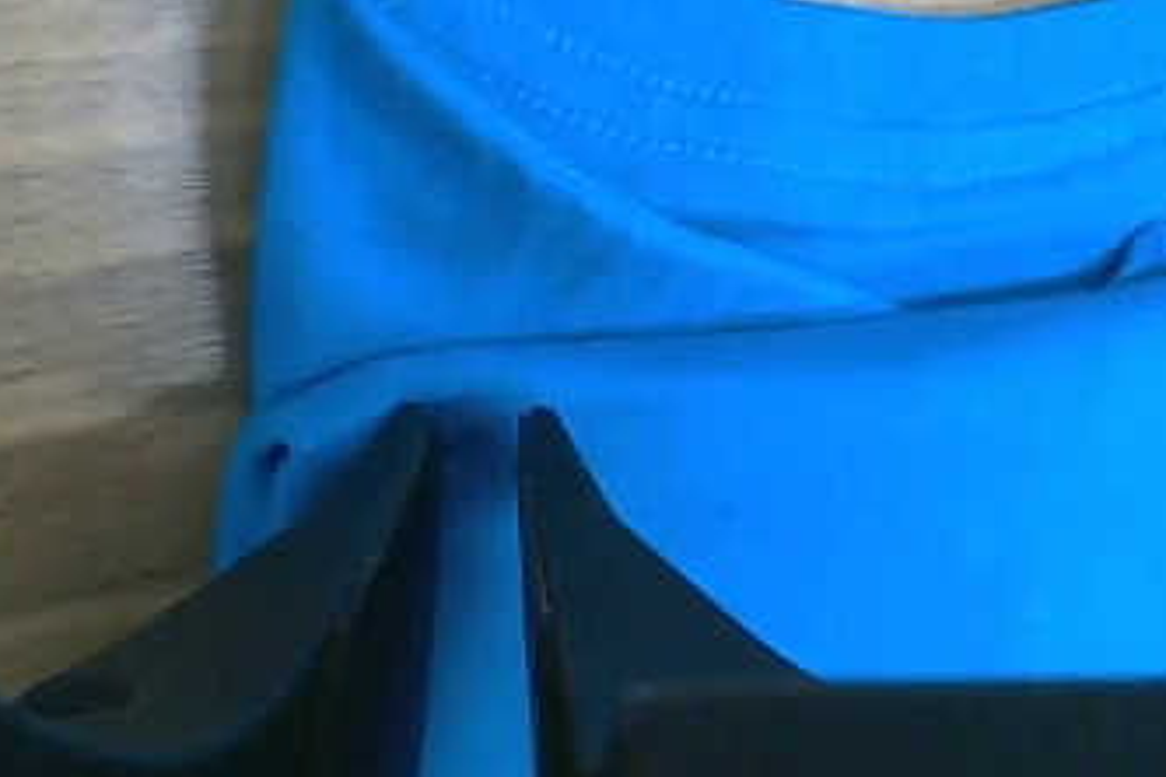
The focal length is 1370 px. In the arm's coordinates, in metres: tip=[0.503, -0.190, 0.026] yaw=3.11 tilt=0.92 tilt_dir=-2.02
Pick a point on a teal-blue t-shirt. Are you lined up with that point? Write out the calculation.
Teal-blue t-shirt: pixel (964, 334)
Where the gripper would land if it went straight down: (471, 416)
Error right in the image ≈ 0.073 m
Error up in the image ≈ 0.005 m
Image right, in the arm's axes = (cos(yaw), sin(yaw)) = (cos(3.11), sin(3.11)) = (-1.000, 0.032)
Image up, in the arm's axes = (-sin(yaw), cos(yaw)) = (-0.032, -1.000)
Move = error right × image right + error up × image up = 0.073 × (-1.000, 0.032) + 0.005 × (-0.032, -1.000) = (-0.073, -0.003) m
Target = tip + move = (0.503, -0.190) + (-0.073, -0.003) = (0.430, -0.193) m
Length of the move = √((-0.073)² + (-0.003)²) = 0.073 m
Lined up (within 0.02 m)? 0.073 ≥ 0.02, so no
